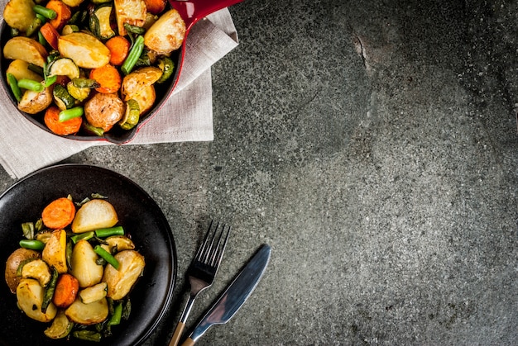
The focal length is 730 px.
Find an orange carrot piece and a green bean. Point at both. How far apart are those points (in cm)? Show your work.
Orange carrot piece: pixel (60, 125), depth: about 81.1 cm
Green bean: pixel (50, 290), depth: about 85.8 cm
Gap across the image: about 19.2 cm
Depth gap = 85.8 - 81.1 = 4.7 cm
Straight-line distance = sqrt(gap across the image^2 + depth gap^2) = sqrt(19.2^2 + 4.7^2) = 19.8 cm
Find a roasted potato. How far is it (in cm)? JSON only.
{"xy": [83, 49], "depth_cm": 77.8}
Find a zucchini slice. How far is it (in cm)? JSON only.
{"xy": [102, 22], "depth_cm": 80.0}
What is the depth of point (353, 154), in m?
1.036
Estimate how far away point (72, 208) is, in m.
0.919
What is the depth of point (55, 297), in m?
0.863
